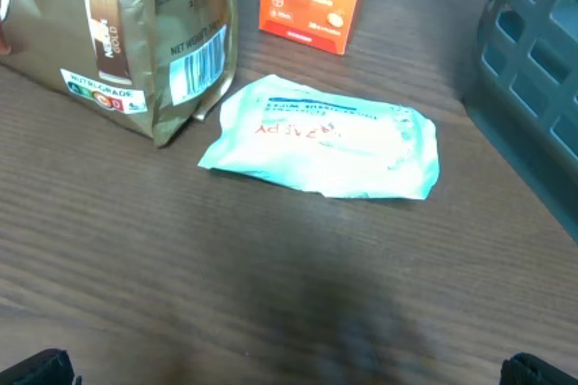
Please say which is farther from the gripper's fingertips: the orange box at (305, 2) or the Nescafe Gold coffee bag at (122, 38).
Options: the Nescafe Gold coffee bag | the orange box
the orange box
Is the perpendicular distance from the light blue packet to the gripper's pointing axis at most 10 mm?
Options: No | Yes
No
